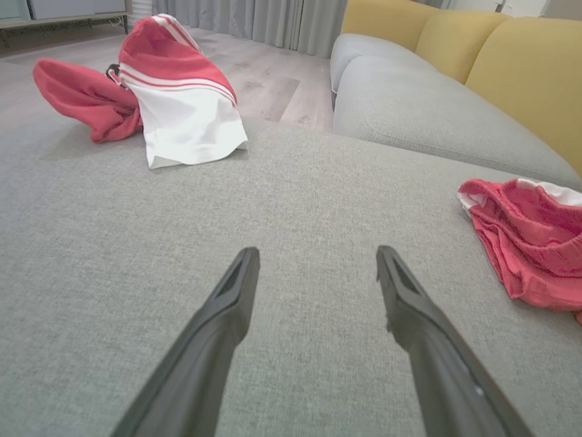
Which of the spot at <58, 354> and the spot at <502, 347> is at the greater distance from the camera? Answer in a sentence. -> Of the spot at <58, 354> and the spot at <502, 347>, the one sitting further away is the spot at <502, 347>.
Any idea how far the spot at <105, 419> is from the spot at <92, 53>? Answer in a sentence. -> Between the spot at <105, 419> and the spot at <92, 53>, the distance is 2387 mm.
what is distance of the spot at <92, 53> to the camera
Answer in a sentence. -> The spot at <92, 53> has a depth from the camera of 1916 mm.
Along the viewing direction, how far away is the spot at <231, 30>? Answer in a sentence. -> The spot at <231, 30> appears at a camera distance of 3403 mm.
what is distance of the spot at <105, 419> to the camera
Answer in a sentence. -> The spot at <105, 419> sits 132 mm from the camera.
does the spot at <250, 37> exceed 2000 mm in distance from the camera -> Yes.
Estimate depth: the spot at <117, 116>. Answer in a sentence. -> By my estimate, the spot at <117, 116> is 307 mm from the camera.
